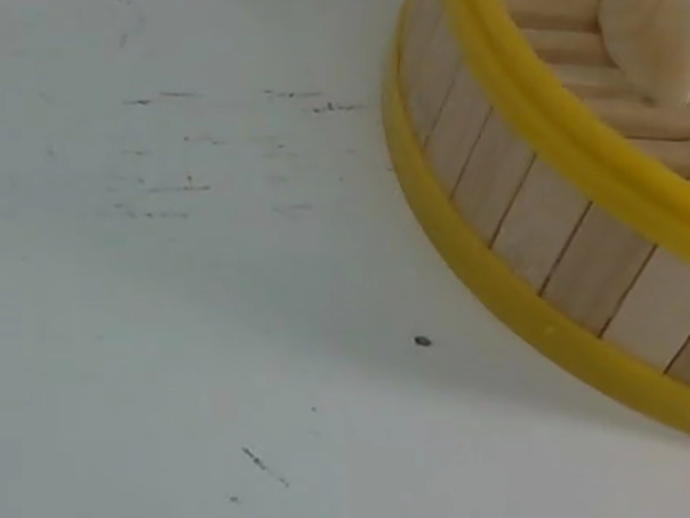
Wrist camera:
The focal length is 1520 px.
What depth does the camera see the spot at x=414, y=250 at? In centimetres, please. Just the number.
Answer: 42.1
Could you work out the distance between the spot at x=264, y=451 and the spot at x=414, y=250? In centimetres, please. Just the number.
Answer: 8.2
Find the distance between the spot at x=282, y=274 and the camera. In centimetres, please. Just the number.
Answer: 40.5
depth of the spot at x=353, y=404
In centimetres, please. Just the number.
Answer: 38.2
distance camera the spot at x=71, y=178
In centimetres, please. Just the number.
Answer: 41.0
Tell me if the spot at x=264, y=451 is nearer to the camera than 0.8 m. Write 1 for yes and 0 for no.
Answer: 1
